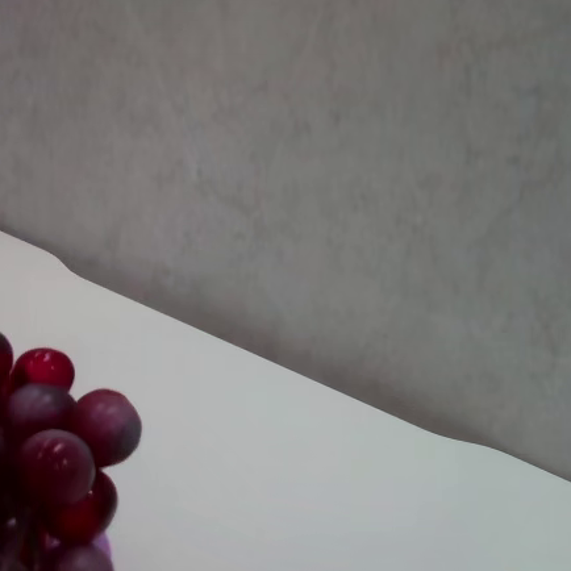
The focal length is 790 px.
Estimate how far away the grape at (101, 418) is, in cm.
22.1
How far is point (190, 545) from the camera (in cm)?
36.3
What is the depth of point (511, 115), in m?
0.56
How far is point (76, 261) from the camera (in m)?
0.71
